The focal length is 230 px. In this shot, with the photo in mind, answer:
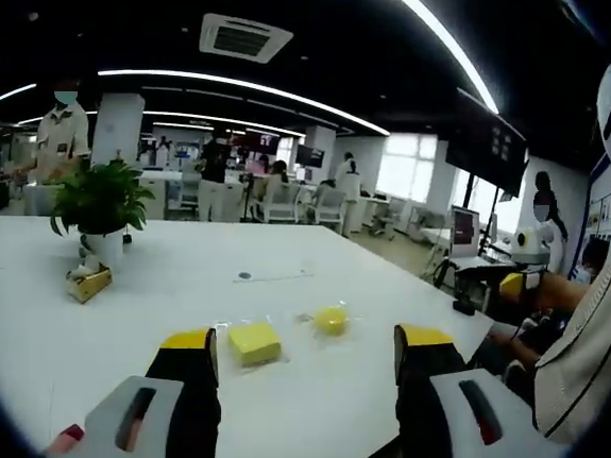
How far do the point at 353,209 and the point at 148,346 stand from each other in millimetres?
4060

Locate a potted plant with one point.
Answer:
[100,206]

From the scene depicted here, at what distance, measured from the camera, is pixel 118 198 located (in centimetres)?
45.6

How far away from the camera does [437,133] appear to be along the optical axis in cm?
451.8

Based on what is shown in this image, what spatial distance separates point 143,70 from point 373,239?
5536 millimetres

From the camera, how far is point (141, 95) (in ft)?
13.04

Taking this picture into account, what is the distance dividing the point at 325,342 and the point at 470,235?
956 mm

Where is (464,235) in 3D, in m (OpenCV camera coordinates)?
(0.784, 0.035, 0.910)

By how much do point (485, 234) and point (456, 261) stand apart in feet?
3.39

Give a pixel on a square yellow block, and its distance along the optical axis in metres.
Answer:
[254,342], 0.373 metres

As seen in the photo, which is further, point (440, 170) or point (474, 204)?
point (440, 170)

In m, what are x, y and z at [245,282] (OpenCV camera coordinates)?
(-0.181, 0.162, 0.658)

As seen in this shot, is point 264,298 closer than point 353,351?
No

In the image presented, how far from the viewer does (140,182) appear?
95.54 inches

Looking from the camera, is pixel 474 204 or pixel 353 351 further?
pixel 474 204

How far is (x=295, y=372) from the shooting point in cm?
36.4

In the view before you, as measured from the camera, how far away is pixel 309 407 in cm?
28.8

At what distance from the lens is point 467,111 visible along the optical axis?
2.213 feet

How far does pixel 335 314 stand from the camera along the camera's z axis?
0.52 metres

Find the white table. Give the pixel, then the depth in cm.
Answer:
(175,278), 57.2 cm

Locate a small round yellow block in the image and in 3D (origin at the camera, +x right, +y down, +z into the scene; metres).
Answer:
[332,320], at (0.062, 0.214, 0.495)
